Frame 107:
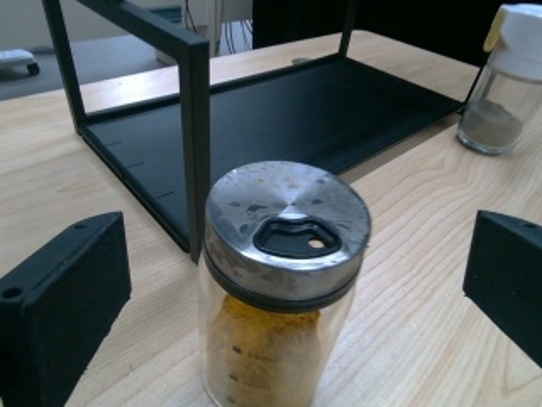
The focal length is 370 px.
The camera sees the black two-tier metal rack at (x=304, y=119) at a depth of 38 centimetres.
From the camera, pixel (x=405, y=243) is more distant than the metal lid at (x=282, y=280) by 16 centimetres.
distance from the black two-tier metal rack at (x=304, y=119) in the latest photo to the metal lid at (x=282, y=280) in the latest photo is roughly 30 centimetres
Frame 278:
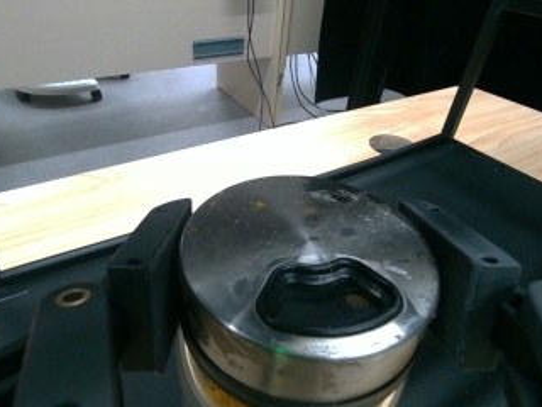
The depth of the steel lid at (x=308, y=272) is 7 centimetres.
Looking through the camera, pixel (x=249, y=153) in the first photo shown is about 33 centimetres away.
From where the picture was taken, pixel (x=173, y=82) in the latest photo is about 225 centimetres away.
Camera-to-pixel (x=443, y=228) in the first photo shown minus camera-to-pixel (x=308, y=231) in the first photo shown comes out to 17 centimetres.
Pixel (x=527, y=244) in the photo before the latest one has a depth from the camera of 8 centimetres.
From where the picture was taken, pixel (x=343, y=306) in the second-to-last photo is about 13 centimetres away.
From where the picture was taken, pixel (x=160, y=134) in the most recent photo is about 169 centimetres away.
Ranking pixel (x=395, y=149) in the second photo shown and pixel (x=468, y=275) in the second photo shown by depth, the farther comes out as pixel (x=395, y=149) in the second photo shown.
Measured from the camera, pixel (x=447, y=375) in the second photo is 17 centimetres away.
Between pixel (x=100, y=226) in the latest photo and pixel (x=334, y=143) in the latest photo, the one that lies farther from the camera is pixel (x=334, y=143) in the latest photo.
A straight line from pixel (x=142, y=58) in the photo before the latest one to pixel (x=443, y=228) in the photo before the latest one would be 236 centimetres long.
